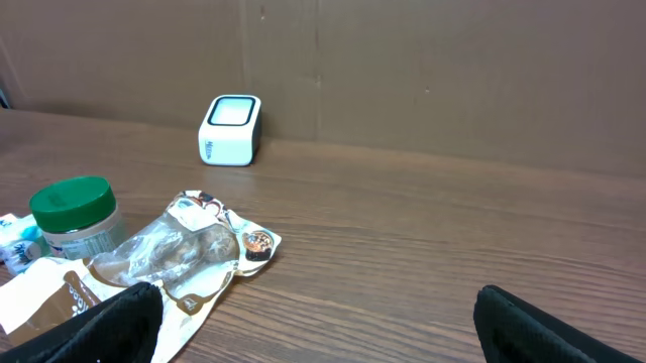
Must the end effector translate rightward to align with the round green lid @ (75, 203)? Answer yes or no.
no
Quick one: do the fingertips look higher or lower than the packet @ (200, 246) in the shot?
lower
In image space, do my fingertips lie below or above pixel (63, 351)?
above
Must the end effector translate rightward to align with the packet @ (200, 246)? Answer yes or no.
no
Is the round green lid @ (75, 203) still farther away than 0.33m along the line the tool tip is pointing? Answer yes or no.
no
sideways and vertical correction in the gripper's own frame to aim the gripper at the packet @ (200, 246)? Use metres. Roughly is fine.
left by 0.12m; down by 0.12m
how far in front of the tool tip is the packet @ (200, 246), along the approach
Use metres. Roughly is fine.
about 0.19m
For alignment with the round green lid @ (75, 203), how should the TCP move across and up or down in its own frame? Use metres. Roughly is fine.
left by 0.23m; down by 0.07m
